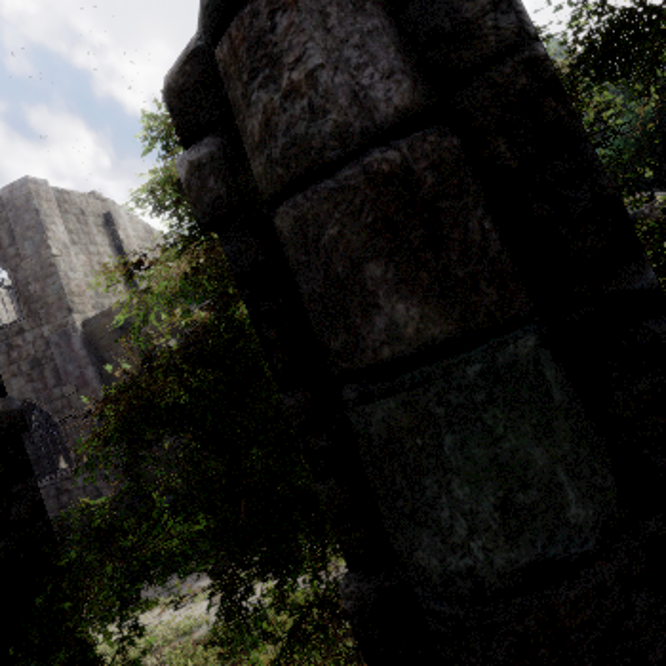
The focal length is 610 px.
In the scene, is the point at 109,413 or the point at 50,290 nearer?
the point at 109,413

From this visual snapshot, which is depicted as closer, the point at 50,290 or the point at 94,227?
the point at 50,290

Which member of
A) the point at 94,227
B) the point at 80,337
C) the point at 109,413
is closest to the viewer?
the point at 109,413

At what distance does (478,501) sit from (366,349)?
484 mm

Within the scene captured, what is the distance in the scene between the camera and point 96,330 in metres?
22.6

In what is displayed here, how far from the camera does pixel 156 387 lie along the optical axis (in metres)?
5.23

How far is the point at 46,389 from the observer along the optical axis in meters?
23.2

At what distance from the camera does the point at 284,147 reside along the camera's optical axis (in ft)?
5.69

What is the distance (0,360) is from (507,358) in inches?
1007

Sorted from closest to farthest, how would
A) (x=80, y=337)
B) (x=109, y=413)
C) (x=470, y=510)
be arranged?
(x=470, y=510) → (x=109, y=413) → (x=80, y=337)

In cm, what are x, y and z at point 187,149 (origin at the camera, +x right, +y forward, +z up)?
(-56, 226, 71)

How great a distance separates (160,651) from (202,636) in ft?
2.90

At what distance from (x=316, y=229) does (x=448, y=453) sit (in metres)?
0.71

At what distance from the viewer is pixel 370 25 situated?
1.70 metres

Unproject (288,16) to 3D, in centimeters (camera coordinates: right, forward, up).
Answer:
(-13, 169, 94)

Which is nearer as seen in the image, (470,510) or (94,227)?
(470,510)

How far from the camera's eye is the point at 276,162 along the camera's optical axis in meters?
1.78

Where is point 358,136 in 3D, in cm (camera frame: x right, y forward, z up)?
(7, 166, 56)

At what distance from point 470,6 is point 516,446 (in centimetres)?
127

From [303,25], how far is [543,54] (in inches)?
27.9

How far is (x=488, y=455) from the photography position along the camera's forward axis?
1653mm

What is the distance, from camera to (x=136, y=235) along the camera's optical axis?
29650mm

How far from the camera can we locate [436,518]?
1732 millimetres
